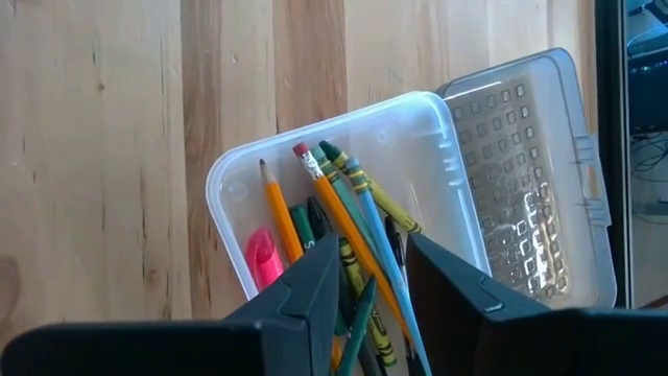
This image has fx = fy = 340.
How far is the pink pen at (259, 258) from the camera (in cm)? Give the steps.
Actual size: about 1.5 cm
Edges: (248, 263), (278, 252)
Size in the image = sqrt((278 - 248)^2 + (263 - 252)^2) = 32 px
Distance from the camera = focal length * actual size / size in the image = 340 * 1.5 / 32 = 15.9 cm
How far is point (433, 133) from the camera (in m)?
0.192
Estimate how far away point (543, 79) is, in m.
0.252
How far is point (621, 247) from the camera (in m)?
0.349
